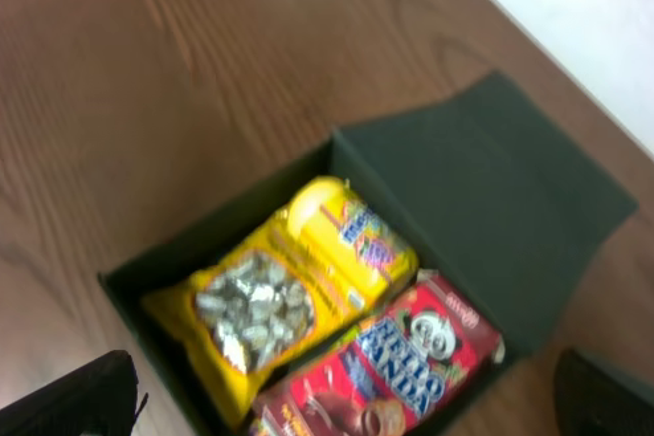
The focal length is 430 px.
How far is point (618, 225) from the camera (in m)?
0.41
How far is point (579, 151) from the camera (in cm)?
43.5
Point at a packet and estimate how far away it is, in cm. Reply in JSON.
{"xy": [338, 414], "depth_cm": 22.8}
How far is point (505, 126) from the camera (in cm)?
43.5
